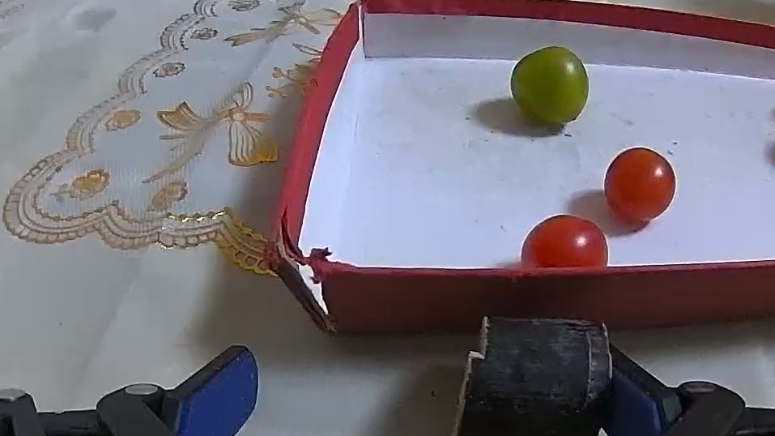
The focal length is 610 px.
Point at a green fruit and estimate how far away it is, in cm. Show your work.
Pixel: (550, 81)
Opposite edges: (533, 52), (568, 122)
Apparent size = √((568 − 533)² + (122 − 52)²) = 78 px
True size ≈ 3.3 cm
Depth = focal length × true size ÷ apparent size = 610 × 3.3 ÷ 78 = 25.8 cm
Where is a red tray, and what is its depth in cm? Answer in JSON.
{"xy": [419, 180], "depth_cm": 23.1}
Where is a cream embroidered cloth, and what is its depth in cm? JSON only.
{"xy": [32, 191], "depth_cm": 22.2}
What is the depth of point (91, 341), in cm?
16.4
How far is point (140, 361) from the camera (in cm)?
15.9
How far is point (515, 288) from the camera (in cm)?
15.1
